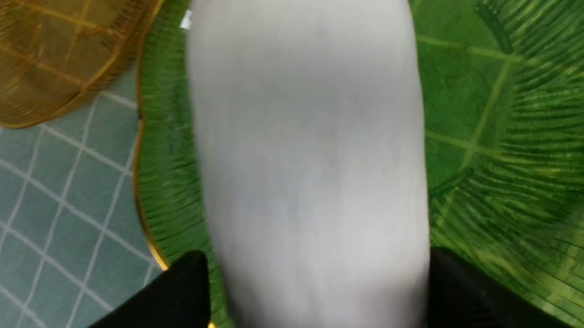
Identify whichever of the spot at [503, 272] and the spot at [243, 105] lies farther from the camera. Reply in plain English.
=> Comparing the spot at [243, 105] and the spot at [503, 272], the more distant object is the spot at [503, 272].
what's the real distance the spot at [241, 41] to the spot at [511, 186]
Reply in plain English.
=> Measured in 3D, the distance from the spot at [241, 41] to the spot at [511, 186] is 5.1in.
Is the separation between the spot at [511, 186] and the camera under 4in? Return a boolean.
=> False
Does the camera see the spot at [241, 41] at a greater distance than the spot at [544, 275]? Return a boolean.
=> False
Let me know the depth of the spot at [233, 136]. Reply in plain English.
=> The distance from the camera to the spot at [233, 136] is 3.8in.
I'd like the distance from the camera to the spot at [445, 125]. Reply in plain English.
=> The depth of the spot at [445, 125] is 7.4in.
